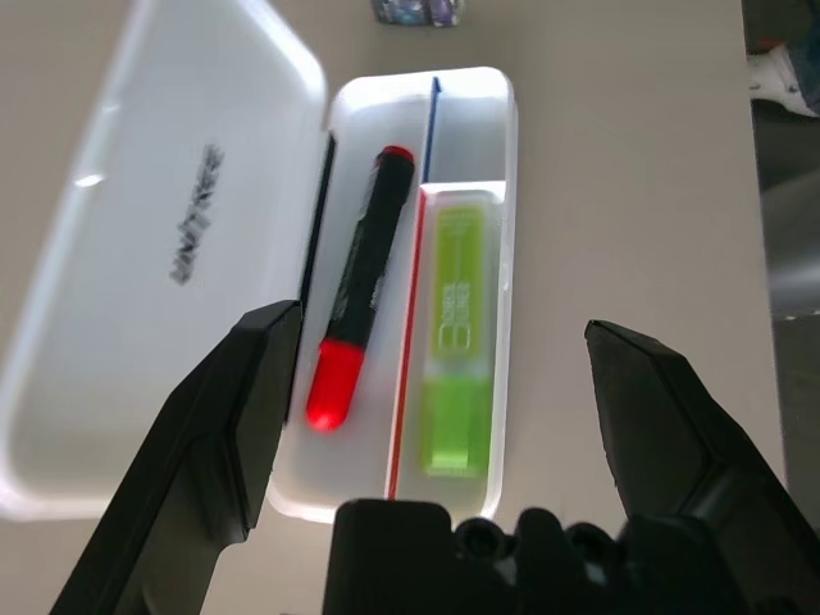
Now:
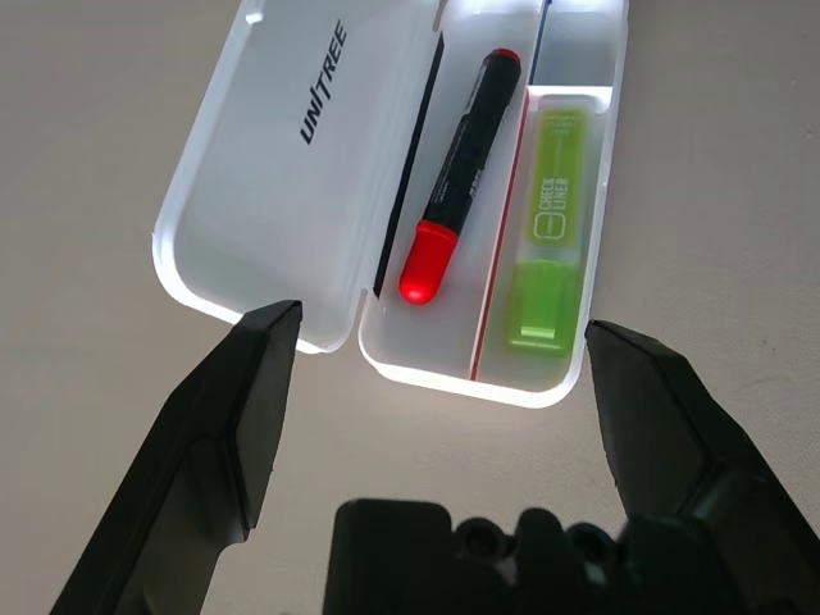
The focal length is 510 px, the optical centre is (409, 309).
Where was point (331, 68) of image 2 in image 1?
[203, 197]
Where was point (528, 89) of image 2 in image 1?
[422, 187]
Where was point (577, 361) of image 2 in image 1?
[494, 486]
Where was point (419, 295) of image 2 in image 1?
[328, 420]
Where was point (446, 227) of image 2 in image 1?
[351, 343]
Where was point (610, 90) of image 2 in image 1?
[504, 183]
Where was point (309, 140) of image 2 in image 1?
[183, 280]
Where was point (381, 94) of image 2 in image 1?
[268, 208]
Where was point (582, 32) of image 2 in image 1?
[472, 123]
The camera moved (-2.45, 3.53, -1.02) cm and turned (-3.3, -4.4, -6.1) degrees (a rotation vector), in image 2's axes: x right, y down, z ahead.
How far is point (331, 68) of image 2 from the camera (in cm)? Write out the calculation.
Same point in image 1: (203, 197)
Lens distortion: small
Corrected for the turn = (203, 197) rotated by (3.3, 4.4, 6.1) degrees = (259, 150)
Disparity in y = 150 - 68 = 82 px
Pixels from centre = 150 - 309 = -159 px
Depth = (focal length * move down - pixels from centre * move ahead) / disparity = (510 * 3.53 - (-159) * (-1.02)) / 82 = (1800.3 - 162.18) / 82 = 1638.12 / 82 = 20.0 cm
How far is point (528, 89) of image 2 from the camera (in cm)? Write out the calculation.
Same point in image 1: (422, 187)
Lens distortion: small
Corrected for the turn = (422, 187) rotated by (3.3, 4.4, 6.1) degrees = (477, 159)
Disparity in y = 159 - 89 = 70 px
Pixels from centre = 159 - 309 = -150 px
Depth = (focal length * move down - pixels from centre * move ahead) / disparity = (510 * 3.53 - (-150) * (-1.02)) / 70 = (1800.3 - 153) / 70 = 1647.3 / 70 = 23.5 cm
